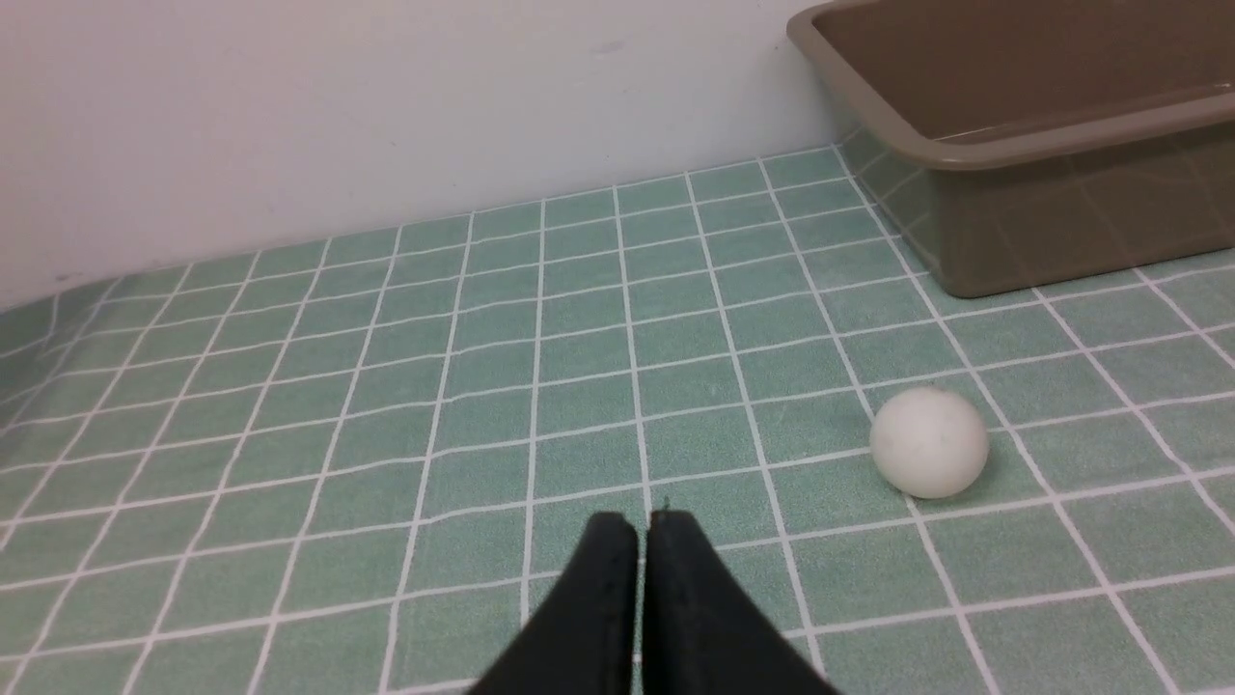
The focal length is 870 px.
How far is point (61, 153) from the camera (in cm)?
51.9
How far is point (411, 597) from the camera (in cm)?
31.7
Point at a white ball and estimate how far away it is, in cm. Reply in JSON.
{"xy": [928, 428], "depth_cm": 30.5}
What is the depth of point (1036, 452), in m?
0.325
